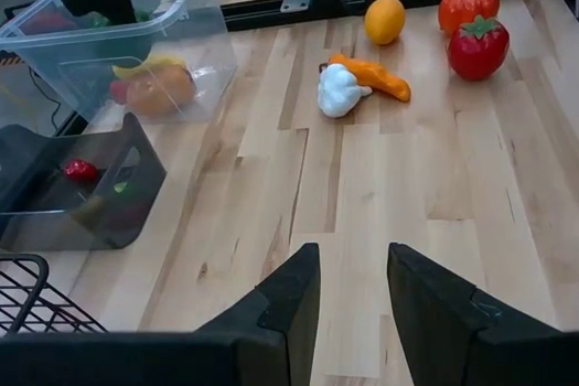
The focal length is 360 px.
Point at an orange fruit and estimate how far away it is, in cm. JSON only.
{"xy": [386, 10], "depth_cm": 50.6}
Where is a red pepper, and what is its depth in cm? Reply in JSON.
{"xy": [79, 171], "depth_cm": 44.3}
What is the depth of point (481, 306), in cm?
6.7
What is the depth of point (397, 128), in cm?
42.4
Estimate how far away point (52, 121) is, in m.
2.246
